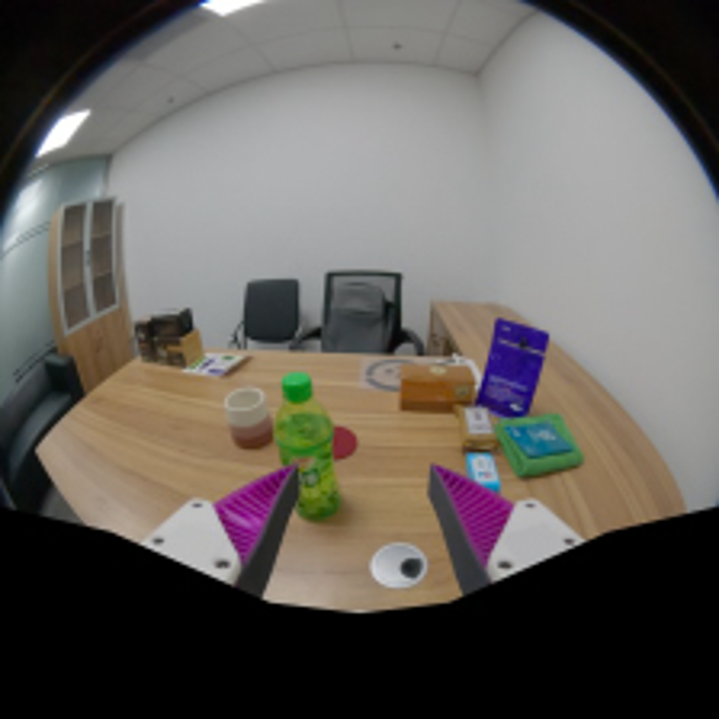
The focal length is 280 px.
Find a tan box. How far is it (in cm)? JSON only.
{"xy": [431, 386], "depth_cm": 53.0}
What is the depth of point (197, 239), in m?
1.651
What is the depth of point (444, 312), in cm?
126.6
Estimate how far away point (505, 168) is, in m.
1.204
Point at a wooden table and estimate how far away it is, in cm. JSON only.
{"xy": [146, 428], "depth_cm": 45.7}
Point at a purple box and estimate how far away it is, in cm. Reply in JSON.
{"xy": [515, 364], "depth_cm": 49.4}
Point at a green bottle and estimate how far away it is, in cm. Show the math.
Position in the image: (306, 454)
Endpoints: (278, 449), (333, 443)
Size in pixels = √((333 - 278)² + (449 - 443)²) = 55 px
True size ≈ 5.9 cm
Depth = focal length × true size / size in pixels = 280 × 5.9 / 55 = 30.0 cm
